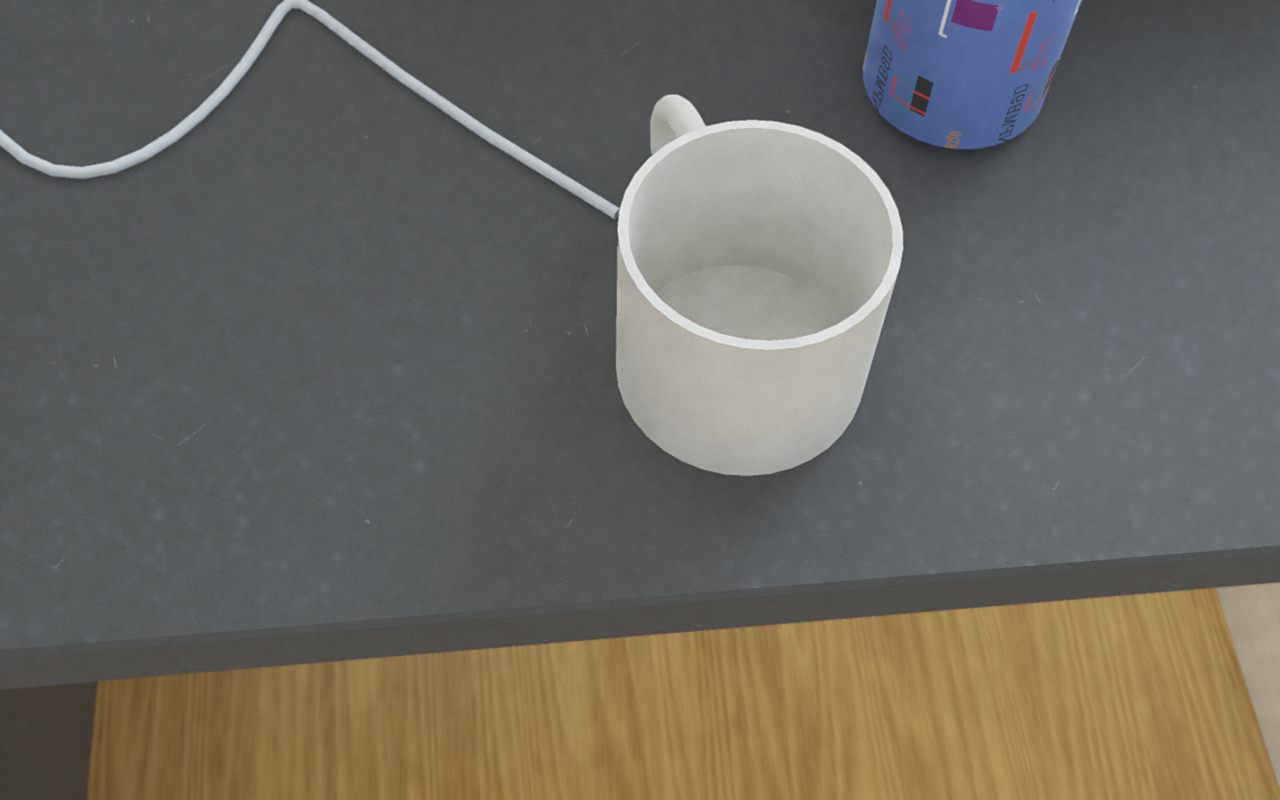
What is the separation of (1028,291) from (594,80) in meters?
0.19

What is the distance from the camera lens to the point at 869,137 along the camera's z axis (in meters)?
0.57

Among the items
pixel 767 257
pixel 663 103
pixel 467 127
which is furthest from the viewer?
pixel 467 127

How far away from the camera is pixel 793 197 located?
49.6 cm

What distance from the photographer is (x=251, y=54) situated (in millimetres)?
581

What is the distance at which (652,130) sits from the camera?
0.51 meters

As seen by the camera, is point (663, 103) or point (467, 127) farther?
point (467, 127)

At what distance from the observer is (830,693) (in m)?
1.37

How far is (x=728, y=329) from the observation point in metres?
0.52

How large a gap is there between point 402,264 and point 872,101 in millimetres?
190

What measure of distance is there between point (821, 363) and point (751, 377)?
2.1 centimetres

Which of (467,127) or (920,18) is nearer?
(920,18)

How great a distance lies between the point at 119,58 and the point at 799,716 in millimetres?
953

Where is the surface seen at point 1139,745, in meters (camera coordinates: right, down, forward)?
(0.455, 0.315, 1.355)

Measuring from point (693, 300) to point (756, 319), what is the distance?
2.3 cm

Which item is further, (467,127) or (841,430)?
(467,127)

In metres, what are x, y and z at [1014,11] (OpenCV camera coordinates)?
(0.126, -0.131, 0.501)

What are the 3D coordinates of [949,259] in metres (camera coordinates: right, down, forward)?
(0.113, -0.051, 0.543)

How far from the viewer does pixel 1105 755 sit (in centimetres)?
134.9

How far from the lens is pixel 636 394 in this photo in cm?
48.9

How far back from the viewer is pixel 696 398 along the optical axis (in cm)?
46.0

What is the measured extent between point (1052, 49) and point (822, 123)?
0.298 feet

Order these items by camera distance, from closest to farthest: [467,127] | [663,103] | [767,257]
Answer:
1. [663,103]
2. [767,257]
3. [467,127]
